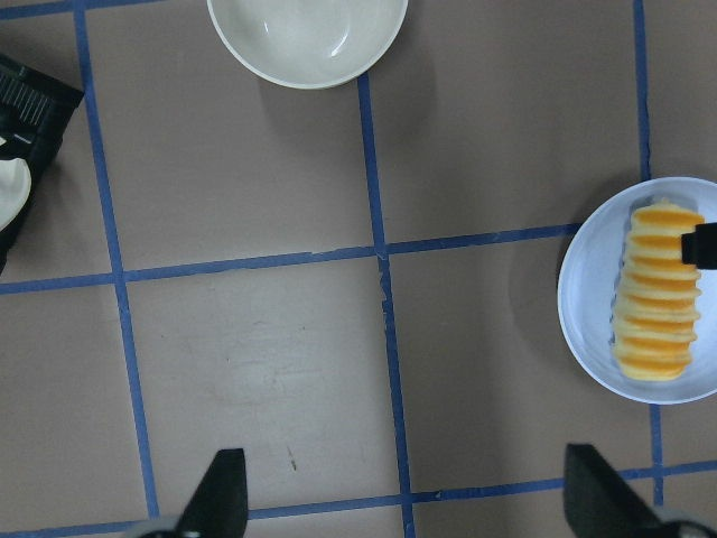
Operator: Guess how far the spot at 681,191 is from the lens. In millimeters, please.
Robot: Somewhere near 450 mm.
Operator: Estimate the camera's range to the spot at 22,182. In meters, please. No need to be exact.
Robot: Estimated at 0.43 m.
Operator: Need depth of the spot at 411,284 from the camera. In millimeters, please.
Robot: Somewhere near 476 mm.
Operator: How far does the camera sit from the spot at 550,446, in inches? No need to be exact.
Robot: Close to 19 in.
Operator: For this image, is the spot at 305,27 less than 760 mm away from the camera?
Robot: yep
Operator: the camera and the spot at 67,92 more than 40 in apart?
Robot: nope
